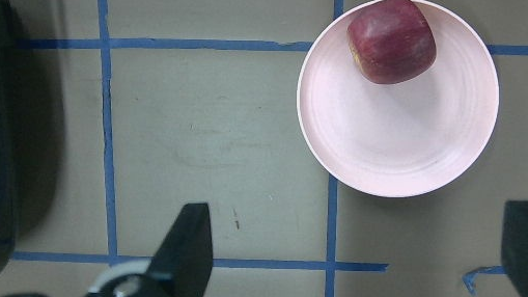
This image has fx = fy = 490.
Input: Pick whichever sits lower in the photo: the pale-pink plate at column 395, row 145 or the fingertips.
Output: The fingertips.
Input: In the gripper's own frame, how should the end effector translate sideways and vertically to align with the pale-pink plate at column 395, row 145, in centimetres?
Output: Right by 5.9 cm, down by 8.2 cm.
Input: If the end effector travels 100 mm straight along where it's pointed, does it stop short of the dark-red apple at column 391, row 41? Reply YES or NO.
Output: YES.
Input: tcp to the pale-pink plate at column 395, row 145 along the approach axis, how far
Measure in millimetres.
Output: Approximately 336 mm.
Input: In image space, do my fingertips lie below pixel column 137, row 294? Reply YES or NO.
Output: NO.
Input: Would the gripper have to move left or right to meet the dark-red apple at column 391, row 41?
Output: Right.
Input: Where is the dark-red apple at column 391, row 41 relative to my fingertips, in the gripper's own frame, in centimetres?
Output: Right by 4.3 cm, up by 3.2 cm, forward by 27.0 cm.
